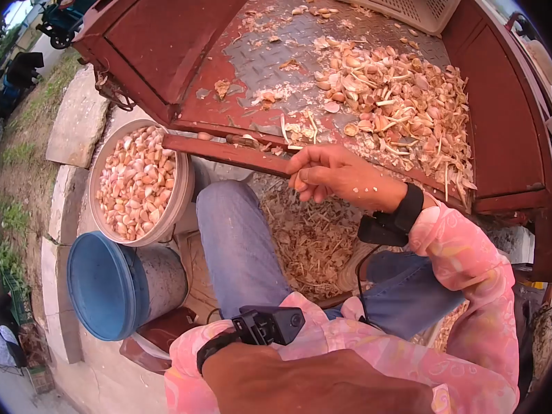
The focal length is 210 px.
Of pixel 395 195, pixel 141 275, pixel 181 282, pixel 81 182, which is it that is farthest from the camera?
pixel 81 182

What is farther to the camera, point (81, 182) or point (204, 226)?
point (81, 182)

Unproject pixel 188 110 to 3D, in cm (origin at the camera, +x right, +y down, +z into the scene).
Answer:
(-15.3, -17.4, 32.9)

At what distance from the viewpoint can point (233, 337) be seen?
0.161 meters

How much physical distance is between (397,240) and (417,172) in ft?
0.497

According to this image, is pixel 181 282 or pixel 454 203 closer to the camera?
pixel 454 203

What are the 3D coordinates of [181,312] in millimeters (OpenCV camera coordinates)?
(-386, 439, 741)

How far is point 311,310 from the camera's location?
35.7 centimetres

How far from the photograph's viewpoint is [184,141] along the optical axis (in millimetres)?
320

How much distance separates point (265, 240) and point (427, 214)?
279 mm

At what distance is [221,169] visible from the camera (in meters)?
0.776

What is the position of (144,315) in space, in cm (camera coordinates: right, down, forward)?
(-34.9, 29.2, 43.4)

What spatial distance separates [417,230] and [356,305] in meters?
0.223

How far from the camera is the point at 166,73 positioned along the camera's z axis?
0.870 feet

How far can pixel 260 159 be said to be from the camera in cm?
32.0

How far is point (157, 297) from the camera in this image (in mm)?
510

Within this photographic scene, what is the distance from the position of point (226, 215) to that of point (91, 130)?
3.580 ft

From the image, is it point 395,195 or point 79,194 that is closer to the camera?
point 395,195

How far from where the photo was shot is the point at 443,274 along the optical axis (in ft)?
0.701

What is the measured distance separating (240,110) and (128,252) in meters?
0.438

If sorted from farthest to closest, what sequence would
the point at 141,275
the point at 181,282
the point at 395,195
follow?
the point at 181,282
the point at 141,275
the point at 395,195

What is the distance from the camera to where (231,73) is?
0.345 m

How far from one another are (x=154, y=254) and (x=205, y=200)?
0.382 m
